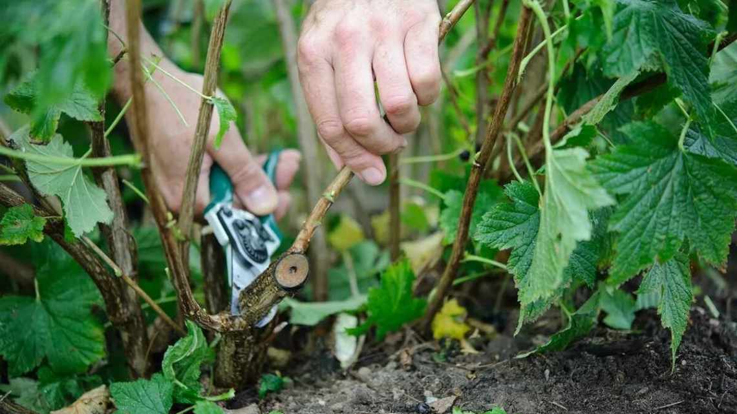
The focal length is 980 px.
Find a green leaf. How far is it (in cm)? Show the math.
Pixel: (562, 221)
Edges: (536, 300), (582, 150)
Size in the image = √((582 - 536)² + (300 - 150)²) = 157 px
Physical size ≈ 10.3 cm
Depth = focal length · physical size / size in the image = 980 · 10.3 / 157 = 64.3 cm
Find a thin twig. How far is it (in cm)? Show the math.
Pixel: (480, 171)
Edges: (429, 328), (528, 10)
Size in the image = √((528 - 429)² + (328 - 10)²) = 333 px
Physical size ≈ 26.1 cm
Depth = focal length · physical size / size in the image = 980 · 26.1 / 333 = 76.8 cm
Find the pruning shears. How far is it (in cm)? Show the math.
Pixel: (242, 235)
Edges: (216, 164), (256, 326)
Size in the image = √((256 - 216)² + (326 - 164)²) = 167 px
Physical size ≈ 14.2 cm
Depth = focal length · physical size / size in the image = 980 · 14.2 / 167 = 83.3 cm
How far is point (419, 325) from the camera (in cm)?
92.3
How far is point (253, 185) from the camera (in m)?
0.904
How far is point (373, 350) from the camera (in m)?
0.924
